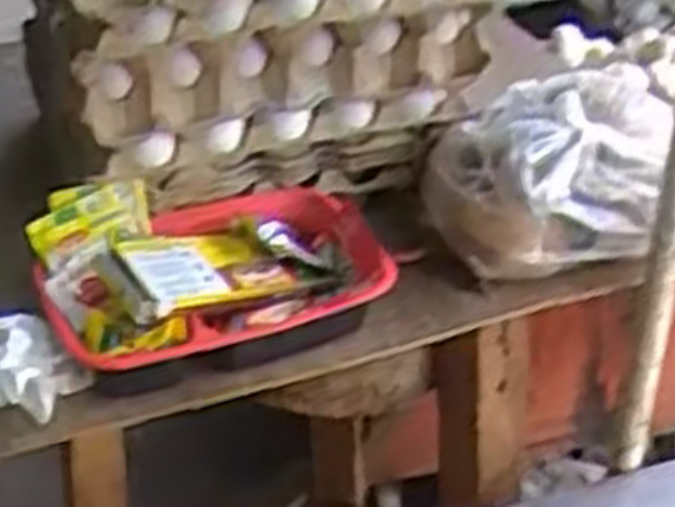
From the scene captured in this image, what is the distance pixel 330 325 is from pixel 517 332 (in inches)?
6.89

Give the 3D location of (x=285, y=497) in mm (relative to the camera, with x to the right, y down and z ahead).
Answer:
(-63, 292, 1486)

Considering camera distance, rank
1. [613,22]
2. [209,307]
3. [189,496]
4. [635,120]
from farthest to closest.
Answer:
[189,496], [613,22], [635,120], [209,307]

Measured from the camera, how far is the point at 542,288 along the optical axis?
853 mm

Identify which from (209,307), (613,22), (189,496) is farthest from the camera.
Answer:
(189,496)

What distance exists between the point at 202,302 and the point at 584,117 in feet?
0.93

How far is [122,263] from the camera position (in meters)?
0.76

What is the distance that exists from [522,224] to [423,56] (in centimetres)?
15.4

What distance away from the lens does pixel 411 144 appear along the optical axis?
90.1 centimetres

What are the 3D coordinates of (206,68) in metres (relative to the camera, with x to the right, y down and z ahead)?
(-0.088, -0.124, 0.831)

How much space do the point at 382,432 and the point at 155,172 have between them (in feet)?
3.18

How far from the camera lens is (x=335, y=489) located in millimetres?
1487

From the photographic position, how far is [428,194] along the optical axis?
87.4 cm

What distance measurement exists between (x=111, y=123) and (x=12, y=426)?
234 millimetres

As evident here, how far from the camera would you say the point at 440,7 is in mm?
856

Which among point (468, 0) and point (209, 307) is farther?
point (468, 0)

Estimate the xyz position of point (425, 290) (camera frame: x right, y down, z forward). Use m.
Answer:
(0.059, 0.025, 0.859)

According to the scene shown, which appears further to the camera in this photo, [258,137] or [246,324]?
[258,137]

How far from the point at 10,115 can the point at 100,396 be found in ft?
1.50

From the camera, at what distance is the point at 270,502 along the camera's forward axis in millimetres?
1492

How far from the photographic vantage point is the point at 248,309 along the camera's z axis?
0.79 m

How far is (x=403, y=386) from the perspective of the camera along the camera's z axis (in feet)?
3.03
